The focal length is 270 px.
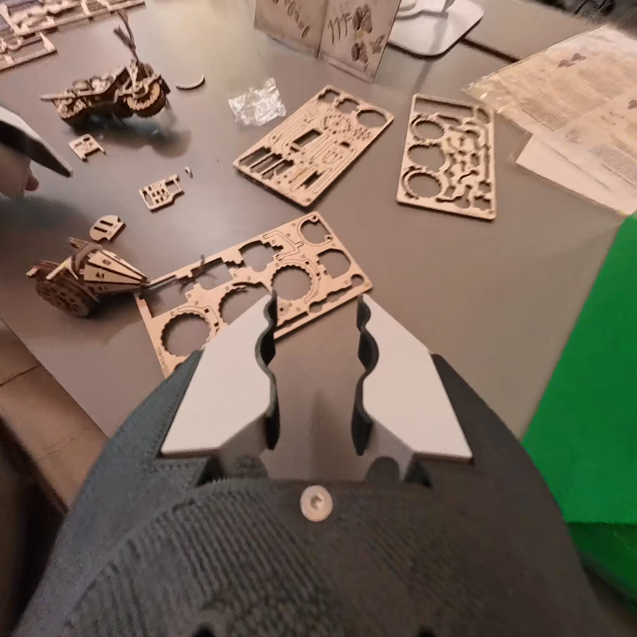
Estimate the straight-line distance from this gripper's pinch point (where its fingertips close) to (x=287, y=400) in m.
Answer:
0.080

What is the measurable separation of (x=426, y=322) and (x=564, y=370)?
0.093 meters

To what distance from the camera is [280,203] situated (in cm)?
24.9

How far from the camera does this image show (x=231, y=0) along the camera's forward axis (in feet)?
1.262

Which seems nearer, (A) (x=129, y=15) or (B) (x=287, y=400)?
(B) (x=287, y=400)

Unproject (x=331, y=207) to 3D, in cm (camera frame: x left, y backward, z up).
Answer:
(-1.2, -24.8, 10.3)

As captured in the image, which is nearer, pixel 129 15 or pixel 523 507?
pixel 523 507

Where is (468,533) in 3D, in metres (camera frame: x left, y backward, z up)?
(-0.026, -0.046, -0.037)

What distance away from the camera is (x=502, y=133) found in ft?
0.953

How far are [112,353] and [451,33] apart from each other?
547mm

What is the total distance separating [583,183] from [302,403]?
0.343 meters

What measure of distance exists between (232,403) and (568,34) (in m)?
0.629

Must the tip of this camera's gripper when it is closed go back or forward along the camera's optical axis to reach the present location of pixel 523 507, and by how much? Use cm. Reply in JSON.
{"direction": "back", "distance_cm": 10.0}

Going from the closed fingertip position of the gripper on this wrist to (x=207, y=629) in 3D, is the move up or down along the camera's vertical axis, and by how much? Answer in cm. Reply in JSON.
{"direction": "down", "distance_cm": 5.8}

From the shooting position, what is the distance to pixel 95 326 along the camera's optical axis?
200mm

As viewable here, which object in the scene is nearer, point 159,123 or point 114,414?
point 114,414

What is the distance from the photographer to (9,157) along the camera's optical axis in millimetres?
191

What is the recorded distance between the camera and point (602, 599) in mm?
147

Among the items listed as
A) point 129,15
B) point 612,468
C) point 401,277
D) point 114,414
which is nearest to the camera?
point 612,468

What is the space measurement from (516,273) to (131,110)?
0.378m

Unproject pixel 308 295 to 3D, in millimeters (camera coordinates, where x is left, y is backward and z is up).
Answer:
(8, -212, 18)

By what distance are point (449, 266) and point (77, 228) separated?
321mm

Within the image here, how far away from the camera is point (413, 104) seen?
300 millimetres

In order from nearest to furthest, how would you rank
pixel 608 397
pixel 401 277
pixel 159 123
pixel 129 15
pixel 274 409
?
pixel 274 409 < pixel 608 397 < pixel 401 277 < pixel 159 123 < pixel 129 15

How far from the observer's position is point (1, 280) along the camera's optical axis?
0.212m

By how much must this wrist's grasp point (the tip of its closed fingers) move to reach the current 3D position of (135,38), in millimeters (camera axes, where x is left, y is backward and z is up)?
(235, -191, 345)

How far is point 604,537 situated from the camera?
103mm
